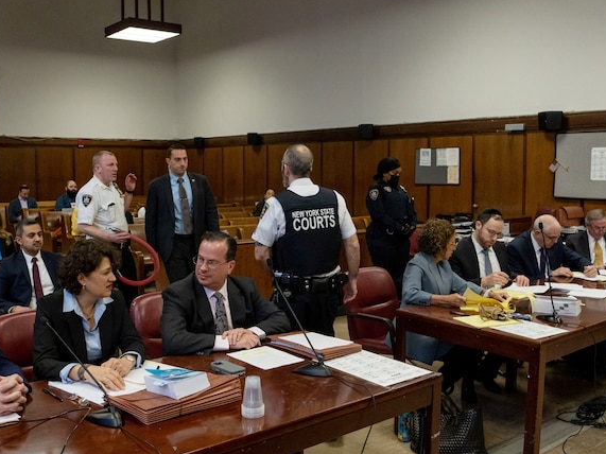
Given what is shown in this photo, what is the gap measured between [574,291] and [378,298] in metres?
1.17

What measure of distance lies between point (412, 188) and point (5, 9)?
324 inches

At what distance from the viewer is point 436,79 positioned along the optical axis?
9283 mm

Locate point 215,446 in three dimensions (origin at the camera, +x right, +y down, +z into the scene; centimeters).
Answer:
(-24, 59, 179)

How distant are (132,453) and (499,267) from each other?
131 inches

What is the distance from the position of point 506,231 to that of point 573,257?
8.86ft

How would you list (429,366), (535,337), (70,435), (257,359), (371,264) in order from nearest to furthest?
(70,435) < (257,359) < (535,337) < (429,366) < (371,264)

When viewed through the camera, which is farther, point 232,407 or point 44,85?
point 44,85

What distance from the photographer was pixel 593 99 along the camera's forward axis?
7662mm

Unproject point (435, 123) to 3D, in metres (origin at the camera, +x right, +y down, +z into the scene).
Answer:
(1.84, -1.44, 9.33)

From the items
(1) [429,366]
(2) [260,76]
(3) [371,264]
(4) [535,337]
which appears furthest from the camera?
(2) [260,76]

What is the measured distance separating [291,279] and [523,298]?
4.08ft

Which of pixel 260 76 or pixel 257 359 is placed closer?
pixel 257 359

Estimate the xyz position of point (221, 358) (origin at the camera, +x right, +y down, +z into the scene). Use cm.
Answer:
(-32, 51, 260)

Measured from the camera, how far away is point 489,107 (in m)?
8.70

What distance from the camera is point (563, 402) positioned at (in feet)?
13.9

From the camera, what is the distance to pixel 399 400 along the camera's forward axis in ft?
7.48

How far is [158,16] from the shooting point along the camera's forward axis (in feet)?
45.4

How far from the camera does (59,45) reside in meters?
12.8

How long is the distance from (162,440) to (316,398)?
545 millimetres

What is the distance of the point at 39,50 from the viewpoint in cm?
1261

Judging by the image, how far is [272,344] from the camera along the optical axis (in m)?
2.81

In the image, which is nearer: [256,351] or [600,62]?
[256,351]
